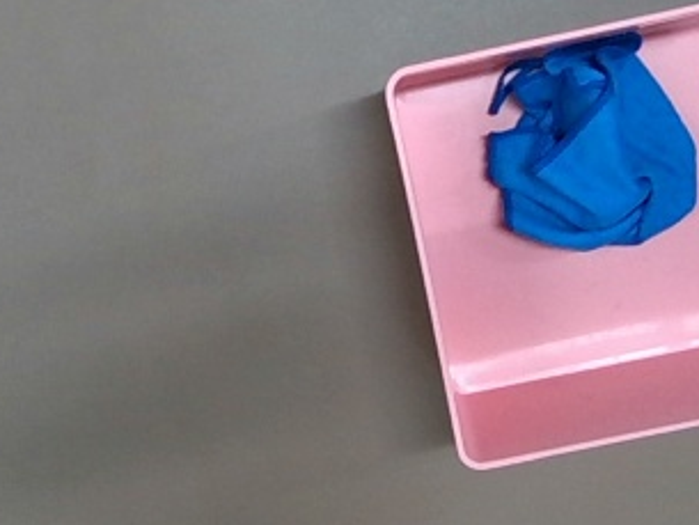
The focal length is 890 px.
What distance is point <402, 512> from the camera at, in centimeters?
Its depth is about 65.2 cm.
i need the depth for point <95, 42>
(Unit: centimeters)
Roughly 58.4 cm from the viewpoint.
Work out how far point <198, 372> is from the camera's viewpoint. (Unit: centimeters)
Somewhere near 62.8 cm.
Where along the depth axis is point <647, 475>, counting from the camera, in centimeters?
Looks like 65.0 cm.
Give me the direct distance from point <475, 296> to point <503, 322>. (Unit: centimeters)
Straight line: 2.7 cm.
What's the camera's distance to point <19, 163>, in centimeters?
59.8 cm from the camera.
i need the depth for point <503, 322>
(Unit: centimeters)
Somewhere near 62.6 cm.
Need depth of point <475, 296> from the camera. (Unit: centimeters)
Looks like 62.2 cm.
